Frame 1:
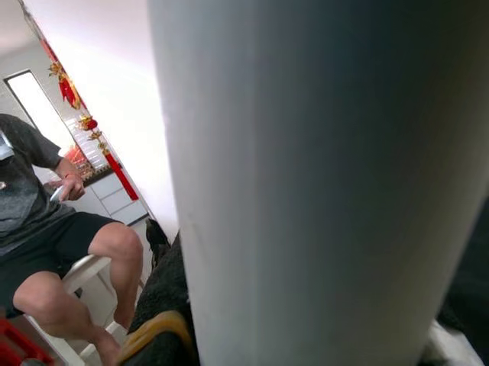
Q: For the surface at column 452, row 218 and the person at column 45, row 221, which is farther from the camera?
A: the person at column 45, row 221
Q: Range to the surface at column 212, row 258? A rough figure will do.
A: 6 centimetres
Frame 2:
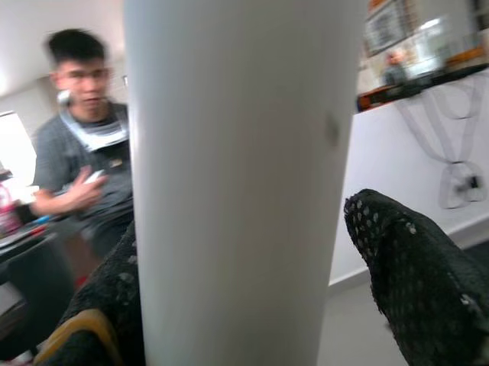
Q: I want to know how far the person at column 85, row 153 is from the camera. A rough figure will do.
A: 111 centimetres
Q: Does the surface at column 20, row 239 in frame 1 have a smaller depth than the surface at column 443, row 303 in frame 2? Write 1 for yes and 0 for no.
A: 0
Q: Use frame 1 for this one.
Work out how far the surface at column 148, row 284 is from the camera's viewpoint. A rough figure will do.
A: 7 centimetres
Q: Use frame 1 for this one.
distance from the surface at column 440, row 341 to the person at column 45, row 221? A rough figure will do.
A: 113 centimetres
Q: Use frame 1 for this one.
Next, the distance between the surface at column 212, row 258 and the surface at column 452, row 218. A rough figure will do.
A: 5 centimetres
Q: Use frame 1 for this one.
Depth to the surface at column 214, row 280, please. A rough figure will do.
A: 6 centimetres
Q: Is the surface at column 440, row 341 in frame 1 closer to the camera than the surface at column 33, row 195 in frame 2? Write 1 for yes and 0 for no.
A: 1
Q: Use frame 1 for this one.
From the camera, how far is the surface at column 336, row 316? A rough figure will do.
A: 6 centimetres
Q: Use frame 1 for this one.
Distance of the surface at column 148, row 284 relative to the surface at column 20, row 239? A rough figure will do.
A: 110 centimetres
